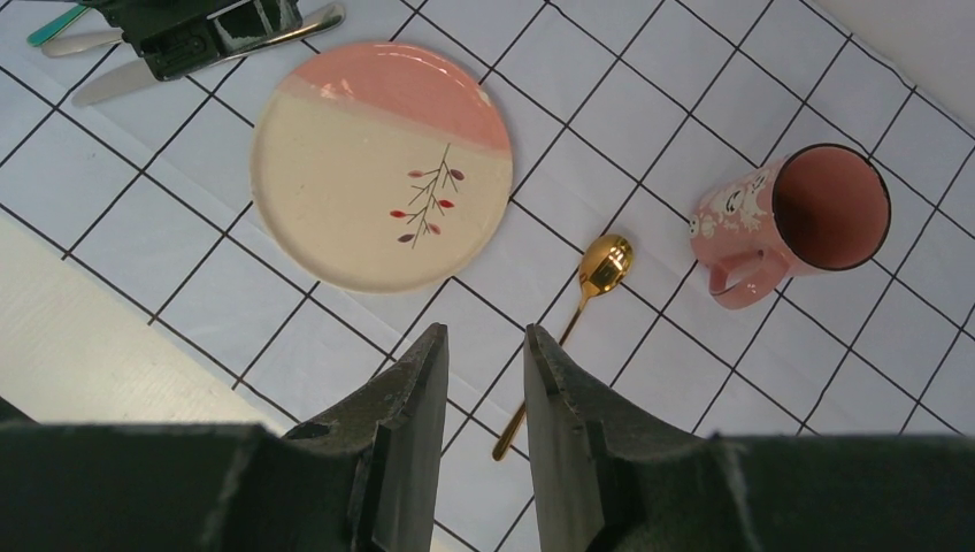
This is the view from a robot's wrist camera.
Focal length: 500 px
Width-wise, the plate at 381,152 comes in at 8.2 inches.
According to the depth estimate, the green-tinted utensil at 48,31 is 15.4 inches from the camera.
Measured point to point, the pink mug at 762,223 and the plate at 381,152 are 11.5 inches apart.
